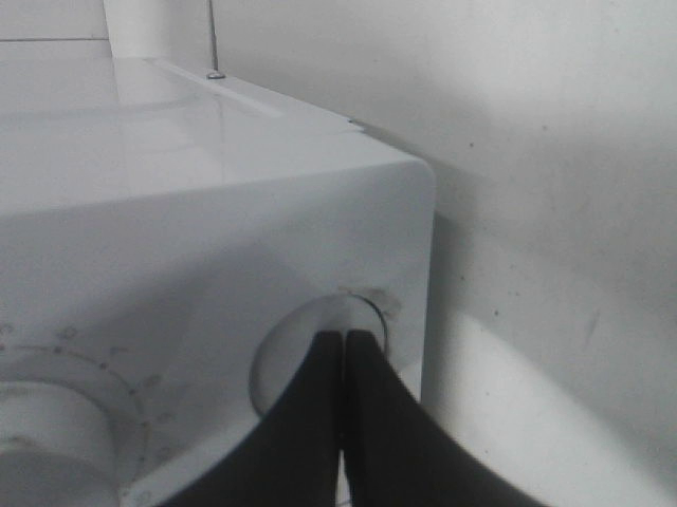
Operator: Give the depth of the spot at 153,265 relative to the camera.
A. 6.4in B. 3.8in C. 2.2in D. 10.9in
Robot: B
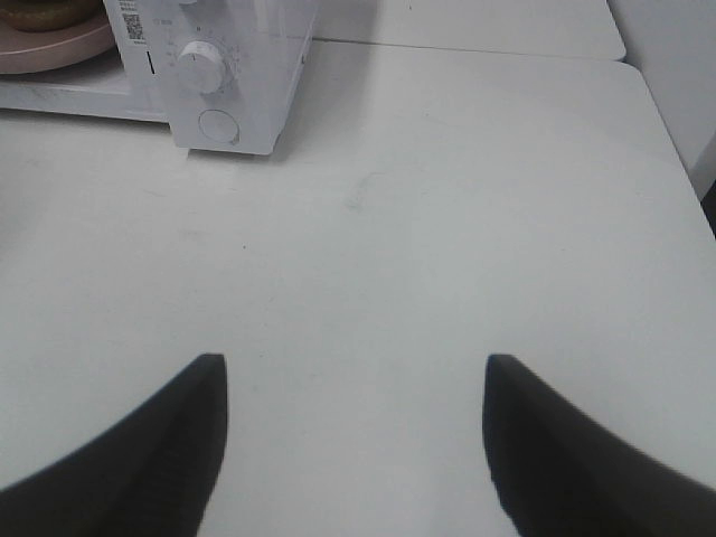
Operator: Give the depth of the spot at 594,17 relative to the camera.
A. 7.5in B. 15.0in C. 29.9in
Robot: C
